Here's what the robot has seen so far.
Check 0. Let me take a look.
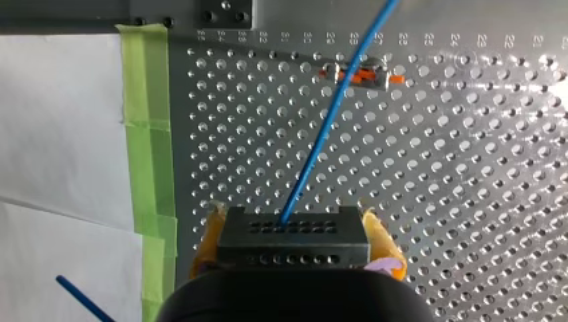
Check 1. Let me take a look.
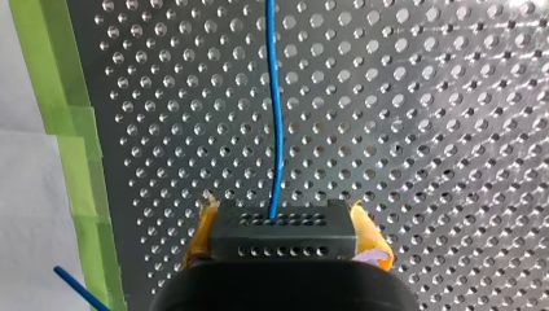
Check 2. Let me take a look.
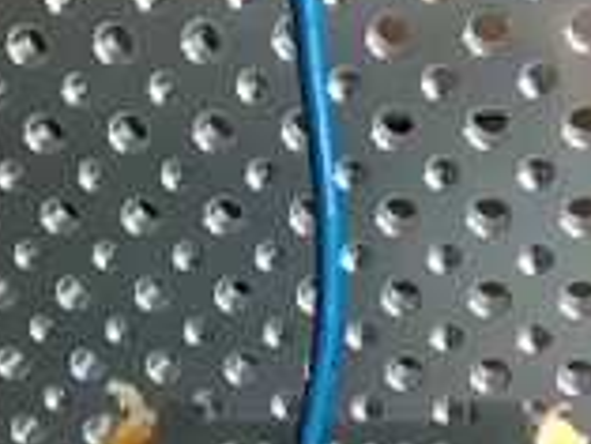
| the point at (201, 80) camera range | 9.8 inches |
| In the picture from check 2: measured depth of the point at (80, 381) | 11.2 inches |
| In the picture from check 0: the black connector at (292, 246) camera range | 4.2 inches |
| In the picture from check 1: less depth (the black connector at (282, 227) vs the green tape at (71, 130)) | The black connector |
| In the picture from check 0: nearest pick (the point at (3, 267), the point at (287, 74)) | The point at (287, 74) |
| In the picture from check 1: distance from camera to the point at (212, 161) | 13.3 inches |
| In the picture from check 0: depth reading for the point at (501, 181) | 13.5 inches |
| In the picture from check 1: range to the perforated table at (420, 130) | 11.8 inches |
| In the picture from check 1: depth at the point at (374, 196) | 12.8 inches |
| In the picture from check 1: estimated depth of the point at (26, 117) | 13.7 inches |
